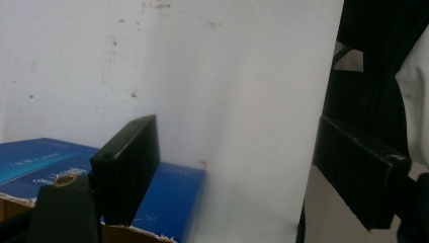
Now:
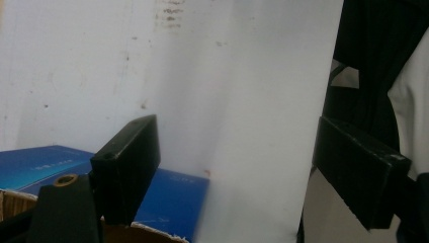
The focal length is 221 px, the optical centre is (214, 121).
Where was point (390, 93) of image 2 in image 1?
[398, 75]
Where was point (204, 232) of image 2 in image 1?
[202, 224]
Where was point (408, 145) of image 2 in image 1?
[416, 131]
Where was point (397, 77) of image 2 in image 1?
[406, 58]
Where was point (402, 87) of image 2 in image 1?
[411, 69]
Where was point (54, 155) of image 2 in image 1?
[39, 148]
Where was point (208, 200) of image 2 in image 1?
[205, 192]
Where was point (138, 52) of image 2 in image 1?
[125, 36]
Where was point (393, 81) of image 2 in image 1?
[401, 63]
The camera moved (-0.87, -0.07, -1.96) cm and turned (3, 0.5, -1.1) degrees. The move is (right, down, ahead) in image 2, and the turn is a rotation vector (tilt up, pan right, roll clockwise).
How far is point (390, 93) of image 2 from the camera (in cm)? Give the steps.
In image 1: (398, 75)
Lens distortion: small
Without the rotation = (398, 75) rotated by (-3, -0.5, 1.1) degrees = (394, 91)
Parallax in x = 394 - 390 = 4 px, too small to triangulate
Depth ≈ 40.4 cm
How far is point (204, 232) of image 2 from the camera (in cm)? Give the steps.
In image 1: (202, 224)
Lens distortion: small
Without the rotation = (202, 224) rotated by (-3, -0.5, 1.1) degrees = (198, 238)
Parallax in x = 198 - 204 = -6 px, too small to triangulate
Depth ≈ 32.3 cm
